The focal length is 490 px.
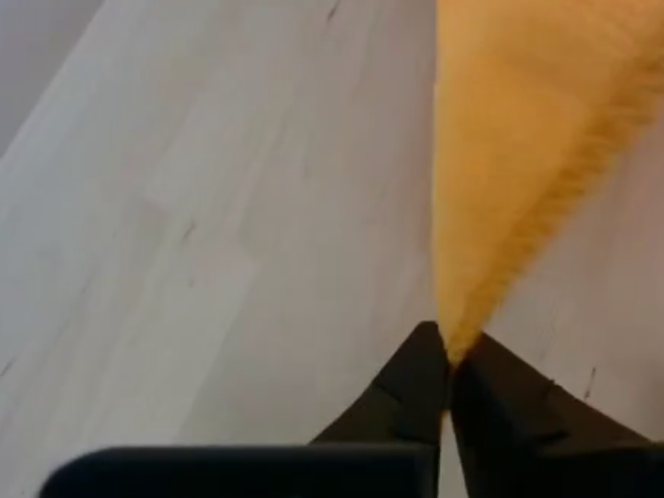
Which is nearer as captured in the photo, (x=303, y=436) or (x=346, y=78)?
(x=303, y=436)

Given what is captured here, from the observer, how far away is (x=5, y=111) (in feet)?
0.587

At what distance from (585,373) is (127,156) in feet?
0.532

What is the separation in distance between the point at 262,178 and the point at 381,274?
1.97 inches

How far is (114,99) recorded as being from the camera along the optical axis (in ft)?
0.578

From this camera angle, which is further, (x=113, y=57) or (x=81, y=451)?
(x=113, y=57)

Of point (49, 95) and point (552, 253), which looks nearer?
point (552, 253)

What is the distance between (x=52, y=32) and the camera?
18.4 cm

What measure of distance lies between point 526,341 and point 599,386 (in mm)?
26

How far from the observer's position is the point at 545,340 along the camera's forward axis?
145 millimetres

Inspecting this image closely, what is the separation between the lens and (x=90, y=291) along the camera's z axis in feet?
0.533

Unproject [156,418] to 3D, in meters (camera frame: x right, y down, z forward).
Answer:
(-0.052, 0.050, 0.152)

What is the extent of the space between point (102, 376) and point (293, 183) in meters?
0.083

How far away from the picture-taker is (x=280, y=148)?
0.167m

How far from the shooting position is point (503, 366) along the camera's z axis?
77 mm

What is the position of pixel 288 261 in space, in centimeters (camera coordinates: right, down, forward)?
(-1.3, 0.4, 15.9)

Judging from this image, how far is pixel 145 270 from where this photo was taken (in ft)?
0.533

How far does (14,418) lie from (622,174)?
20.4 cm

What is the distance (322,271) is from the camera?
0.157 m

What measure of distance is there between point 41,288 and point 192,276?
0.047 meters

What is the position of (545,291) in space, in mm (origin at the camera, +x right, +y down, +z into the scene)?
(67, 13, 148)
